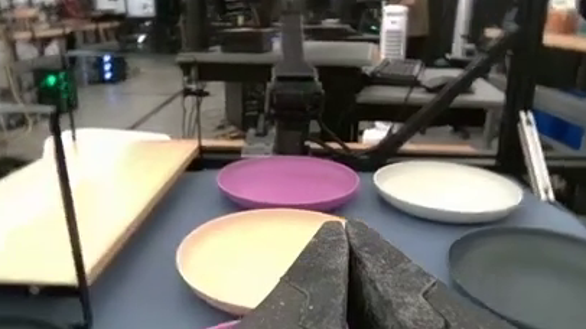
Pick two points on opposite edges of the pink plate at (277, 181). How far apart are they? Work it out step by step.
True span ≈ 19.9 cm
Edge pixels: (217, 181), (358, 184)
Span in pixels = sqrt((358 - 217)^2 + (184 - 181)^2) = 141 px
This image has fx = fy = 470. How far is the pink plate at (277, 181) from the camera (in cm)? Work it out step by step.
Depth = focal length * true span / span in pixels = 470 * 19.9 / 141 = 66.3 cm
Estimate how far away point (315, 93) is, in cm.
74.3
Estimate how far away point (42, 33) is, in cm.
381.8
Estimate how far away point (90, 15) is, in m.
4.317
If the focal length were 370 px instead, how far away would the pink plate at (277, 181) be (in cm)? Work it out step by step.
Depth = focal length * true span / span in pixels = 370 * 19.9 / 141 = 52.2 cm
